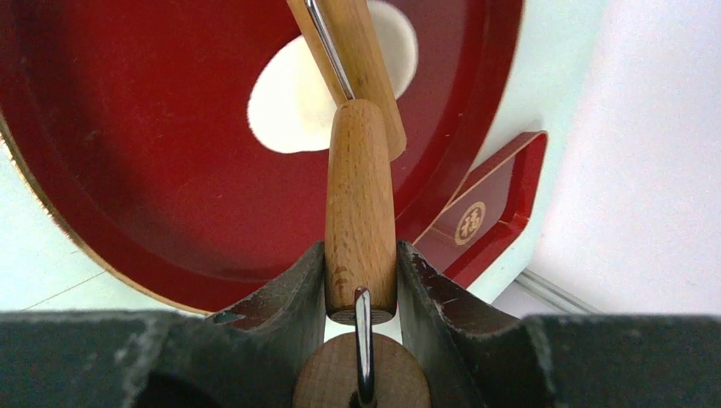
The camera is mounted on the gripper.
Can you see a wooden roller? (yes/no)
yes

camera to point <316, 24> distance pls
144 millimeters

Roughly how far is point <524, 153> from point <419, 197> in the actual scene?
198 millimeters

